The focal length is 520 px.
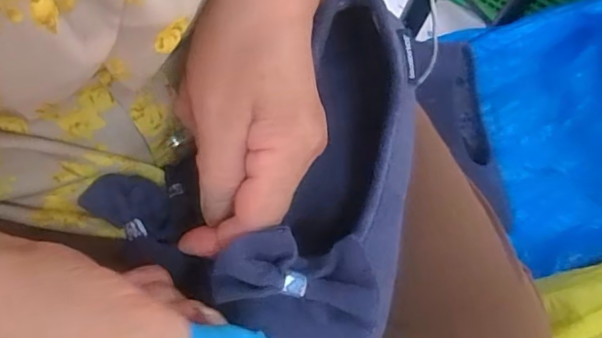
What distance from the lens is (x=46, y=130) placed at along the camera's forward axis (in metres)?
0.250

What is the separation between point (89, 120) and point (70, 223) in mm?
57

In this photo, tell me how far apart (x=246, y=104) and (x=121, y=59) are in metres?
0.054

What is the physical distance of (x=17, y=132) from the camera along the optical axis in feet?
0.799

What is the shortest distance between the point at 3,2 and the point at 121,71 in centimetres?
6.1

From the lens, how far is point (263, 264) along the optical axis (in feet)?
0.764

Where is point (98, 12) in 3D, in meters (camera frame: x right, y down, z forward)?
(-0.073, -0.056, 0.178)

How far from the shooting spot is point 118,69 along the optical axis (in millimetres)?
210

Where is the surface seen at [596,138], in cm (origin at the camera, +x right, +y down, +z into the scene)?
(35.9, -3.6, 72.7)

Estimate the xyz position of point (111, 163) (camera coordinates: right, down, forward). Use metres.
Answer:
(-0.105, -0.003, 0.272)

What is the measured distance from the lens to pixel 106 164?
0.885 feet

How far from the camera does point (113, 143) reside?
0.896ft

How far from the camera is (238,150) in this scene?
22.9 centimetres

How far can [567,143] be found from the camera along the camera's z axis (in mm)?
739

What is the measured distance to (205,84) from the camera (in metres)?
0.223

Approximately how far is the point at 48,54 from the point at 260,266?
12.4 centimetres

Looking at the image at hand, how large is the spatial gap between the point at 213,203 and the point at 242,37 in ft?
0.255
